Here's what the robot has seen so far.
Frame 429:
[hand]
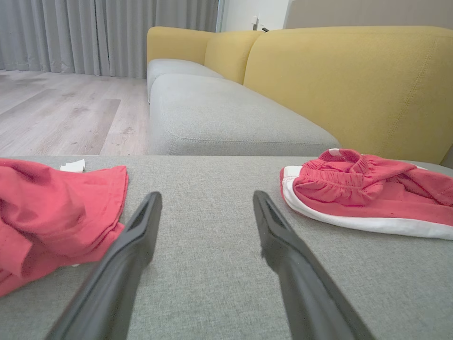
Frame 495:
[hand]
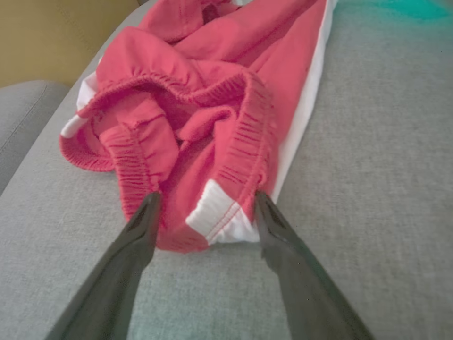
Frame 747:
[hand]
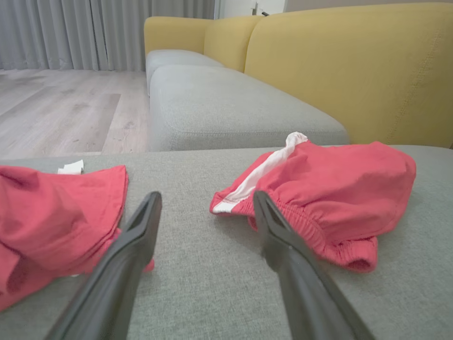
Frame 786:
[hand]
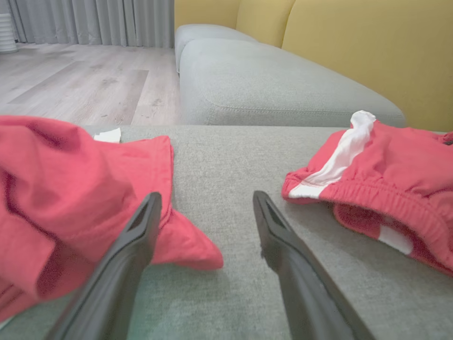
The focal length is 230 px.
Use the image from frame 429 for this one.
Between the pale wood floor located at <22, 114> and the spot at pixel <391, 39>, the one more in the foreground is the spot at pixel <391, 39>.
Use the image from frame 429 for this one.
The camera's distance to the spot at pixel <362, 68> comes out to 0.75m.
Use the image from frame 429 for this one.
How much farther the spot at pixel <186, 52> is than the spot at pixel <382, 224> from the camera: 2.31m.
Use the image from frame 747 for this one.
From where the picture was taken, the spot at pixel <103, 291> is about 0.06m away.
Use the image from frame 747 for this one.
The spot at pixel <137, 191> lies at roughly 0.25m from the camera.
